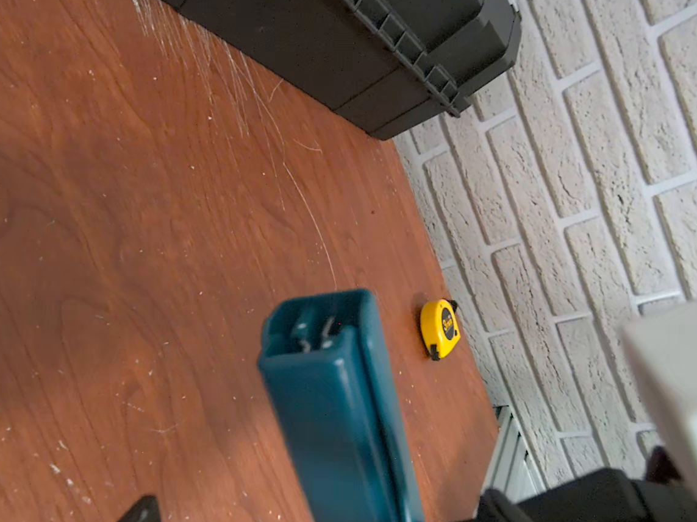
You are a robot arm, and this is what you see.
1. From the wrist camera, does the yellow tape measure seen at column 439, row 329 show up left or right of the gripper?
Pretty sure it's right.
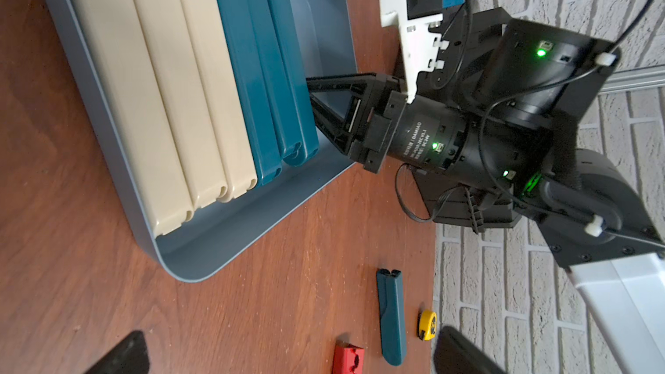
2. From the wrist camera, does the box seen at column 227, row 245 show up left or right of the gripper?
Pretty sure it's left.
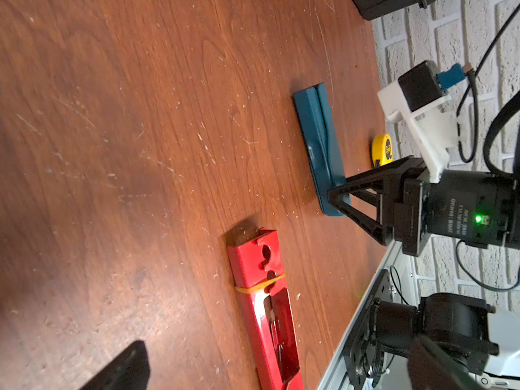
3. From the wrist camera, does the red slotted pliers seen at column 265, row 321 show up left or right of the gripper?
Pretty sure it's left.
